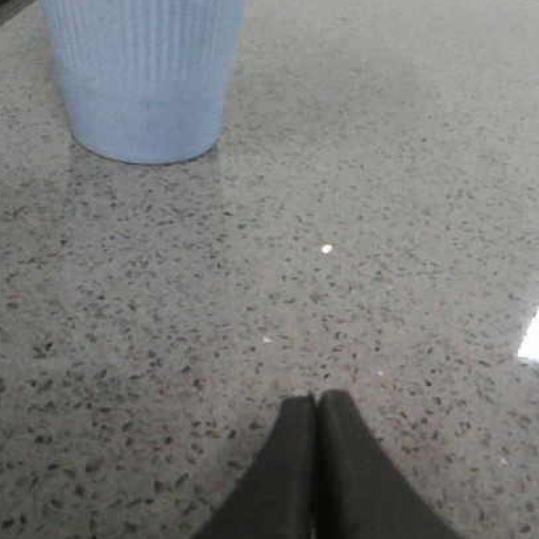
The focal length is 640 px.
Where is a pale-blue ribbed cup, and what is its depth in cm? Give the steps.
Location: (141, 49)
Edge pixels: (57, 64), (233, 64)
Apparent size = 233 − 57 = 176 px
Physical size ≈ 5.9 cm
Depth = focal length × physical size ÷ apparent size = 640 × 5.9 ÷ 176 = 21.5 cm
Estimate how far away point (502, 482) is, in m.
0.149
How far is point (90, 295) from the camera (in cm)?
17.6
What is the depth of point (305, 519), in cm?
7.5
